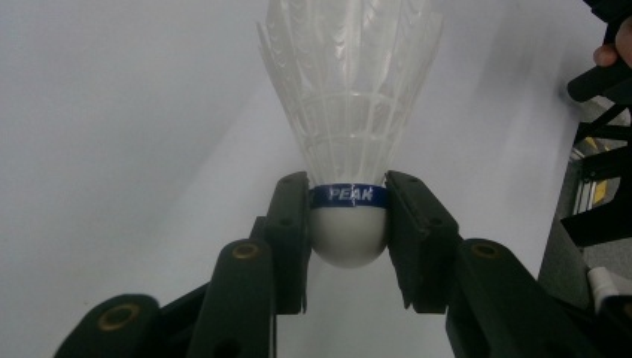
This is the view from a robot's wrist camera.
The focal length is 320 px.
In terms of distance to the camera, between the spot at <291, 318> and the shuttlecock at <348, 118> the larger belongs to the spot at <291, 318>.
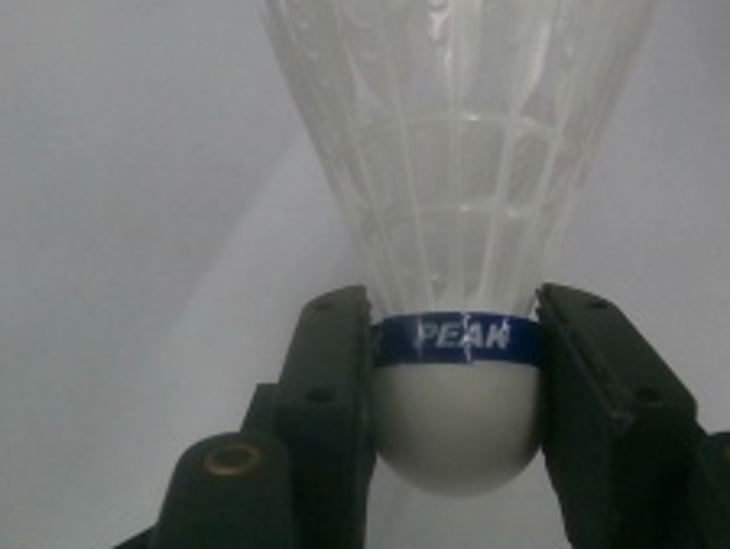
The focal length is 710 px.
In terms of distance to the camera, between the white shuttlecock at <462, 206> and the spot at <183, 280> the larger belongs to the spot at <183, 280>.
